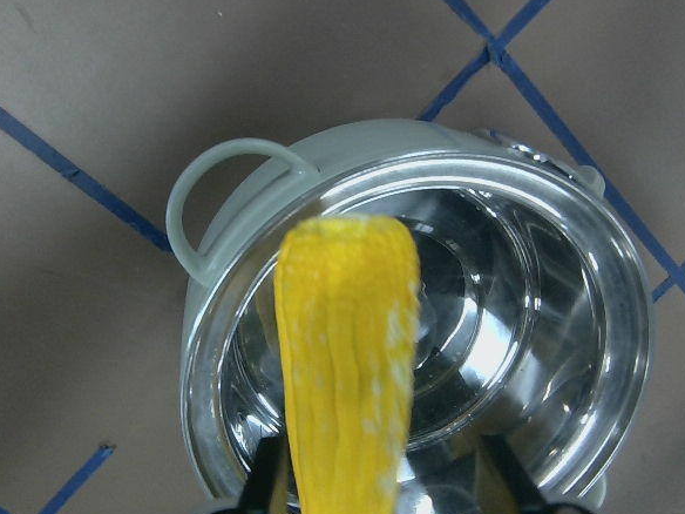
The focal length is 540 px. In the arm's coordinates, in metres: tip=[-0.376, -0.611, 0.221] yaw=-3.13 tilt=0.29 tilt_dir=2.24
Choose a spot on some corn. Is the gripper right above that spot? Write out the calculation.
Corn: pixel (348, 270)
Spot straight below the gripper: (341, 366)
Error right in the picture ≈ 0.004 m
Error up in the picture ≈ 0.037 m
Picture right, in the arm's axes = (cos(yaw), sin(yaw)) = (cos(-3.13), sin(-3.13)) = (-1.000, -0.012)
Picture up, in the arm's axes = (-sin(yaw), cos(yaw)) = (0.012, -1.000)
Move = error right × picture right + error up × picture up = 0.004 × (-1.000, -0.012) + 0.037 × (0.012, -1.000) = (-0.004, -0.037) m
Target = tip + move = (-0.376, -0.611) + (-0.004, -0.037) = (-0.380, -0.648) m
Length of the move = √((-0.004)² + (-0.037)²) = 0.037 m
Lined up (within 0.02 m)? 0.037 ≥ 0.02, so no
